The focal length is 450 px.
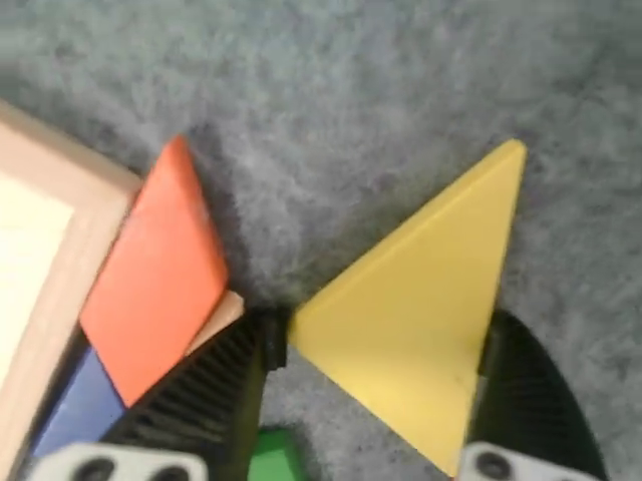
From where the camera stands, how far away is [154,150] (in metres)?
0.101

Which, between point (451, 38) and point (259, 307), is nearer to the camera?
point (451, 38)

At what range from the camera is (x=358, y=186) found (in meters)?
0.104

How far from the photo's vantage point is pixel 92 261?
4.13 inches

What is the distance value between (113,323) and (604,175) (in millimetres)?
120

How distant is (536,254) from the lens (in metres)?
0.110

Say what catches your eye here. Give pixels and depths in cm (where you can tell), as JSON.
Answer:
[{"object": "orange parallelogram", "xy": [155, 291], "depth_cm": 10.7}, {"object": "yellow triangle", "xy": [421, 302]}]

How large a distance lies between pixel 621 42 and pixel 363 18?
2.06 inches

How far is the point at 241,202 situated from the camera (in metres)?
0.106

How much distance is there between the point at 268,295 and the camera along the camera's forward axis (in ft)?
0.379

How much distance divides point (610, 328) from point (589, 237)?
2.8cm

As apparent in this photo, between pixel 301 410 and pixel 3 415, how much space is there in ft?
0.267

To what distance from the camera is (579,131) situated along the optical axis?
99 mm

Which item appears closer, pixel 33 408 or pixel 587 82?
pixel 587 82

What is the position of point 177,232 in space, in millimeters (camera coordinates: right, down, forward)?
(-35, -2, 102)

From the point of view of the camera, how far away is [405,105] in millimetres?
97

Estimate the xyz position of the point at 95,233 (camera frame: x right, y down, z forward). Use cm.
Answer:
(-5.3, -0.2, 10.2)
